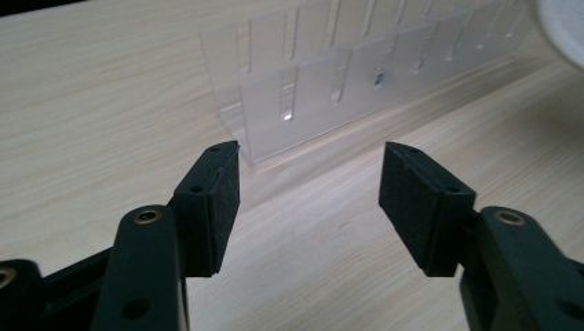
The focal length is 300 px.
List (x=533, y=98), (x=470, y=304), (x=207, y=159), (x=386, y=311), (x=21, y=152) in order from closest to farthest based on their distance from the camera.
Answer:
1. (x=470, y=304)
2. (x=207, y=159)
3. (x=386, y=311)
4. (x=21, y=152)
5. (x=533, y=98)

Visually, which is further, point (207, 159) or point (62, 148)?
point (62, 148)

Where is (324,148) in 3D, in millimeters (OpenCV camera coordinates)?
(24, -13, 223)

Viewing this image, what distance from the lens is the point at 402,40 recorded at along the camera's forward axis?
0.20m

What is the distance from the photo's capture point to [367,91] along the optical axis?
220 millimetres

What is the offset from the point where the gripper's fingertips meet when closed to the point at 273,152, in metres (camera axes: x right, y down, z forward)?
(-0.018, -0.005, 0.106)

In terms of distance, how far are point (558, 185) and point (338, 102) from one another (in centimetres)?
16.2

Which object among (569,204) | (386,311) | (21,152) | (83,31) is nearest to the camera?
(386,311)

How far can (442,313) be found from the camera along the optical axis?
0.501ft

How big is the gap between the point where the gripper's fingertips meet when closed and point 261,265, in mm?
88

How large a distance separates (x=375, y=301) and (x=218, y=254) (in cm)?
10.8

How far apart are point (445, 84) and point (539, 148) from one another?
91mm

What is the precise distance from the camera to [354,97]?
0.22 m

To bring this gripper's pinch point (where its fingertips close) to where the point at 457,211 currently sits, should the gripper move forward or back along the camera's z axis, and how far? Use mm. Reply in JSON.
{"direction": "back", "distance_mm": 32}

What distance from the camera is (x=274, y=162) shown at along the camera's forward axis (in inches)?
8.45

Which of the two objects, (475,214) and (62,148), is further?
(62,148)

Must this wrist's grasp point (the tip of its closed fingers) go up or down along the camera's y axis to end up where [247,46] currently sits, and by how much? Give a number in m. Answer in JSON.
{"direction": "up", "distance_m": 0.082}

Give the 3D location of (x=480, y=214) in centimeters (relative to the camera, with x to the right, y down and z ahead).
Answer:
(4.6, 1.2, 7.3)

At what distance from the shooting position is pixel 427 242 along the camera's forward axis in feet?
0.26

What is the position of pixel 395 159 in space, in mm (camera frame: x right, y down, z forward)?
(34, -2, 98)

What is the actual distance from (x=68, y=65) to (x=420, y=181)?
338 millimetres

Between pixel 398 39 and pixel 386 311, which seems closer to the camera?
pixel 386 311

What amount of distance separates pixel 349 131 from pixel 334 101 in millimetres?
36

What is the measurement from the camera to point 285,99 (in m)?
0.18

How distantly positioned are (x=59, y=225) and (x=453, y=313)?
0.23m

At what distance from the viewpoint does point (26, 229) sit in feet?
0.58

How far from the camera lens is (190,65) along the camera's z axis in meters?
0.29
